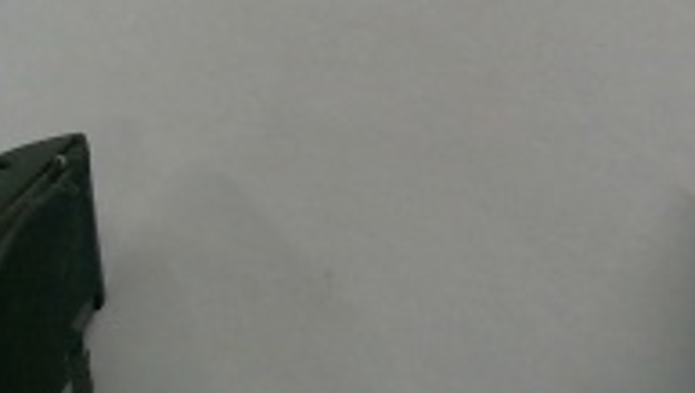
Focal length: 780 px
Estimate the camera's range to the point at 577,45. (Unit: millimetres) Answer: 117 millimetres.
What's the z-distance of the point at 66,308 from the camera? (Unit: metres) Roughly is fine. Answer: 0.08 metres.
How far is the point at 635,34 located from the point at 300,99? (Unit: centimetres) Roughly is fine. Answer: 5 centimetres.
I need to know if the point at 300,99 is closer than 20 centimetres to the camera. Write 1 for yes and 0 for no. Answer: 1
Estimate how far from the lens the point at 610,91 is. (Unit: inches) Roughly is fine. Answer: 5 inches.
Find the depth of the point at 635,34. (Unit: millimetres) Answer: 118 millimetres.
